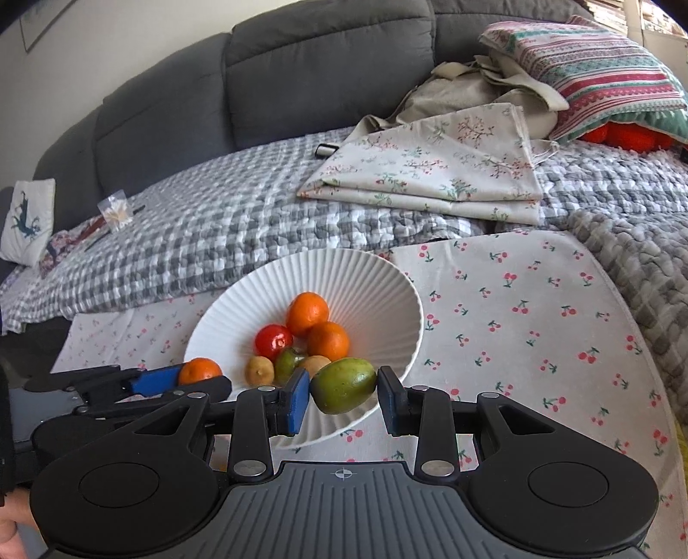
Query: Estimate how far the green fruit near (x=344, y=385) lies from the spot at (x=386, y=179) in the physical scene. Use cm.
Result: about 29.6 centimetres
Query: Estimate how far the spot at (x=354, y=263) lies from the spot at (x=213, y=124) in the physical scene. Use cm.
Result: about 75.9 centimetres
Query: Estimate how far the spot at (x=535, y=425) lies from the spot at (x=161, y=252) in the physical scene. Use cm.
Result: about 49.7 centimetres
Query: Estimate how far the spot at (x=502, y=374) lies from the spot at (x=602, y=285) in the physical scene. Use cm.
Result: about 12.8 centimetres
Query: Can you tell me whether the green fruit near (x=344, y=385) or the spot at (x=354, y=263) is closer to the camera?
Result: the green fruit near (x=344, y=385)
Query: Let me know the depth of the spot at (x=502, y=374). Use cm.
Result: about 22.1 centimetres
